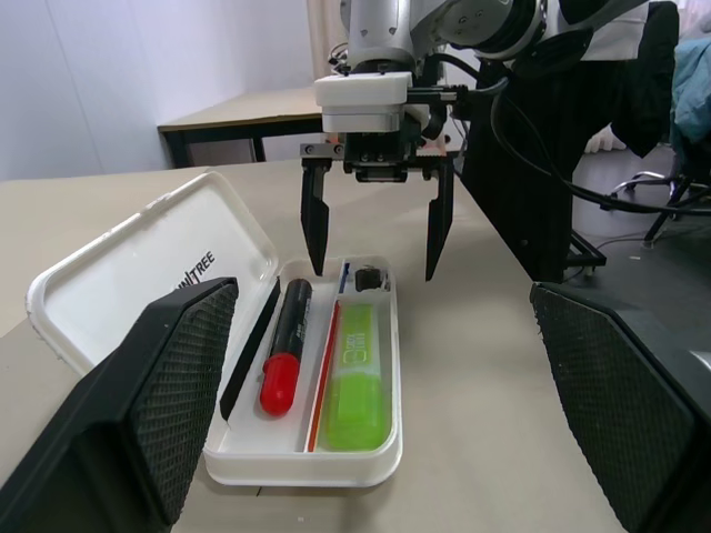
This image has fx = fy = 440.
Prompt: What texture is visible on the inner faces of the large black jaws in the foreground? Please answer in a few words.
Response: A fine mesh-like grid texture

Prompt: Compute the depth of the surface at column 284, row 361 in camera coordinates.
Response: Roughly 23.6 cm.

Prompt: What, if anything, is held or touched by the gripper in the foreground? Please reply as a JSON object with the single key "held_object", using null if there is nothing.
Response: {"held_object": null}

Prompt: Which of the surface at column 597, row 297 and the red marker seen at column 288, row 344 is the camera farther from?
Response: The red marker seen at column 288, row 344.

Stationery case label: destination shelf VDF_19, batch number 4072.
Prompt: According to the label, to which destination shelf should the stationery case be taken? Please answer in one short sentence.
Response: The stationery case should be taken to shelf VDF_19.

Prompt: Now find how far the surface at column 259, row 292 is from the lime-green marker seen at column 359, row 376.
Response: Roughly 11.8 cm.

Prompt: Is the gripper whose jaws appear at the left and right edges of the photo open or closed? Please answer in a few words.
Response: It is open.

